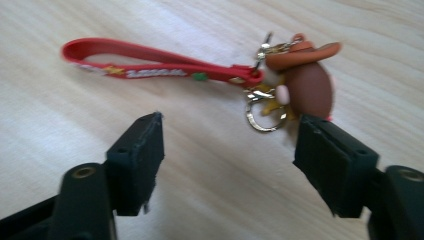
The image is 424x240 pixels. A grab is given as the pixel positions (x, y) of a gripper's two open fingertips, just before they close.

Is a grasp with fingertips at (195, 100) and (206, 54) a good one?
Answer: Yes

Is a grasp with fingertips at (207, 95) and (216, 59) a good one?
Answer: Yes

